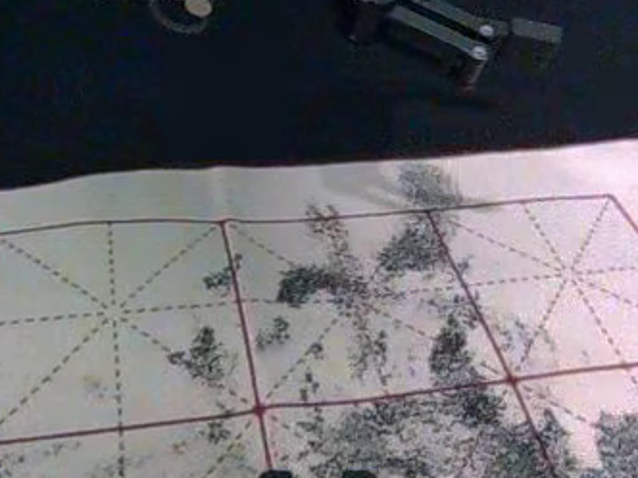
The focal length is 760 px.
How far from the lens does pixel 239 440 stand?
262mm

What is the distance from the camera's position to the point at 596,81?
0.466 meters

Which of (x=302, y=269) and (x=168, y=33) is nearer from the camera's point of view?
(x=302, y=269)

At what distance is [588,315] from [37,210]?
24.4 cm

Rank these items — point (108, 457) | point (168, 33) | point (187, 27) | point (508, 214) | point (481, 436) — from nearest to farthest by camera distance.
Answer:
point (108, 457) < point (481, 436) < point (187, 27) < point (508, 214) < point (168, 33)

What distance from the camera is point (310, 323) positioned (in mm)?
303

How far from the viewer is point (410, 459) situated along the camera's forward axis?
0.264 m

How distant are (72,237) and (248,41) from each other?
0.192m

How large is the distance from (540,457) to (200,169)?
0.653 feet

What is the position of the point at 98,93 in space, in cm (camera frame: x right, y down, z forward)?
(-11.9, -7.9, 40.4)

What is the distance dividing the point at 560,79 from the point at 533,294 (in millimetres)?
188

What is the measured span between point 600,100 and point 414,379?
0.807 ft

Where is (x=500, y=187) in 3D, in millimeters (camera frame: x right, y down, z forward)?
(90, -26, 382)

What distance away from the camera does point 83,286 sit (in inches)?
11.95

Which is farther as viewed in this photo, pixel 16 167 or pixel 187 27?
pixel 16 167

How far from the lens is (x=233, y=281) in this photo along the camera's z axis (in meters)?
0.315

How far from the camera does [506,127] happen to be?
0.420 metres

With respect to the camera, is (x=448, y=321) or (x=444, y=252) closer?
(x=448, y=321)

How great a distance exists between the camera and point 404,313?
314 millimetres

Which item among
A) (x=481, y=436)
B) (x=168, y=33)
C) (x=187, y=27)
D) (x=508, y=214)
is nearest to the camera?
(x=481, y=436)

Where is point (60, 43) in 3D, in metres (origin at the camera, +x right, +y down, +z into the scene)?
(-0.152, -0.115, 0.438)

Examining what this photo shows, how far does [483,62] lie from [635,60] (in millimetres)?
280

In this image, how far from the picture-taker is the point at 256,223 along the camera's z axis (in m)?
0.342
